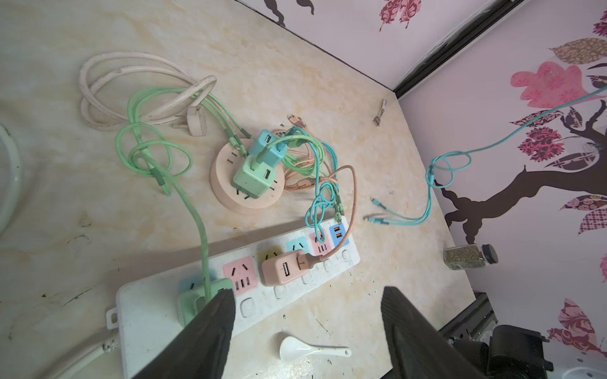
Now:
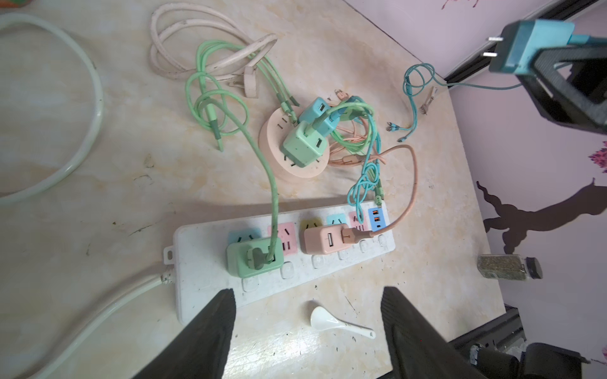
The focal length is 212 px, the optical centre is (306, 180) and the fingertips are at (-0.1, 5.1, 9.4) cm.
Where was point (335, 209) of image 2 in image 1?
[294, 234]
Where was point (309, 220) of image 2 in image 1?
[268, 250]
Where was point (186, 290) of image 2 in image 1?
[132, 354]
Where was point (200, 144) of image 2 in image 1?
[144, 191]
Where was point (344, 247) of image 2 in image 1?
[303, 273]
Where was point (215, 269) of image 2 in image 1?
[165, 324]
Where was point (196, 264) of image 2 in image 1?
[142, 323]
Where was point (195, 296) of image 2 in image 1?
[143, 358]
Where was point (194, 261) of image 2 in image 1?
[140, 321]
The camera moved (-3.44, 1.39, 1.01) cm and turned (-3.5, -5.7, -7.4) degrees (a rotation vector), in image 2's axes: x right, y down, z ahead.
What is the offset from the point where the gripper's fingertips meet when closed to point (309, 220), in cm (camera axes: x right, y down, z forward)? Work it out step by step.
Same point in image 1: (268, 250)
Lens distortion: small
With the camera's turn undone = (268, 250) rotated by (3.5, 5.7, 7.4) degrees = (282, 231)
Parallax in x = 282 - 309 = -27 px
Pixels from centre = 282 - 306 = -24 px
Depth = (focal length * move right - pixels from centre * move ahead) / parallax = (212 * (-3.44) - (-24) * 1.01) / (-27) = (-729.28 - (-24.24)) / (-27) = -705.04 / (-27) = 26.1 cm
Right of the camera ≈ 0.3 cm
Down from the camera ≈ 4.6 cm
Offset = (right, down, depth) - fingertips = (0.3, 4.6, 26.1) - (-0.1, 5.1, 9.4) = (0.4, -0.5, 16.7) cm
If I closed now, would that point be between the fingertips? no
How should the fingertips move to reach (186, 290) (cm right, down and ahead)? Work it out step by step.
Same point in image 1: (132, 354)
Lens distortion: small
With the camera's turn undone = (132, 354) rotated by (3.5, 5.7, 7.4) degrees = (154, 302)
Parallax in x = 154 - 186 = -32 px
Pixels from centre = 154 - 306 = -152 px
Depth = (focal length * move right - pixels from centre * move ahead) / parallax = (212 * (-3.44) - (-152) * 1.01) / (-32) = (-729.28 - (-153.52)) / (-32) = -575.76 / (-32) = 18.0 cm
Right of the camera ≈ -10.3 cm
Down from the camera ≈ 8.8 cm
Offset = (right, down, depth) - fingertips = (-10.3, 8.8, 18.0) - (-0.1, 5.1, 9.4) = (-10.2, 3.7, 8.6) cm
If I closed now, would that point be between the fingertips? no
